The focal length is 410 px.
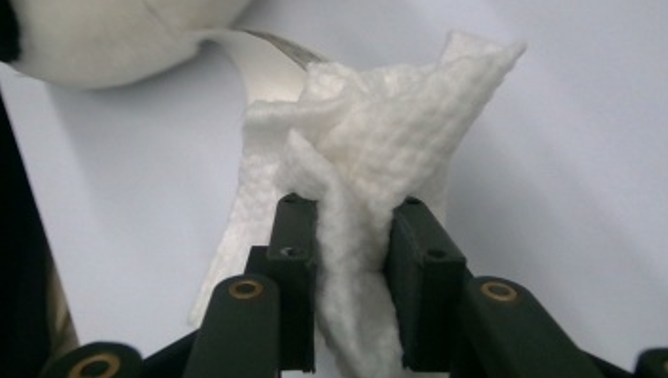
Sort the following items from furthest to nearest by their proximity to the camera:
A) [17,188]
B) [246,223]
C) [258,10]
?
[17,188] → [258,10] → [246,223]

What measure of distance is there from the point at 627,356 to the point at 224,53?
7.22 inches

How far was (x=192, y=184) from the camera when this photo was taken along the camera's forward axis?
0.523 feet

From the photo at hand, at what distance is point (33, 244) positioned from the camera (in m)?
0.257

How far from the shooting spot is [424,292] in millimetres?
74

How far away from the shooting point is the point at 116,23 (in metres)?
0.126

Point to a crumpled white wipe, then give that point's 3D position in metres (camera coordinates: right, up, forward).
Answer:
(379,137), at (0.010, 0.011, 0.090)

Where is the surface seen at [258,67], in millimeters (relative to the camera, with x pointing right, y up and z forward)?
(-32, 52, 173)

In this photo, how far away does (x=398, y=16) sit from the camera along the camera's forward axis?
0.583ft

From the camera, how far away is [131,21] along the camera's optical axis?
12.7cm

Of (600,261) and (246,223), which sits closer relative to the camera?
(246,223)

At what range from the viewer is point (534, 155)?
6.05 inches

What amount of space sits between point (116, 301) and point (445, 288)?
0.414 feet

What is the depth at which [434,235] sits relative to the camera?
3.20 inches

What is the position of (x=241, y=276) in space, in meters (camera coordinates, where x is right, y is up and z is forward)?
(-0.016, -0.015, 0.071)

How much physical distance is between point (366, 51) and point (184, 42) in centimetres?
7.3

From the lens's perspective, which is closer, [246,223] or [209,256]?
[246,223]

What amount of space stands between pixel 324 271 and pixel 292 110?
0.127 feet
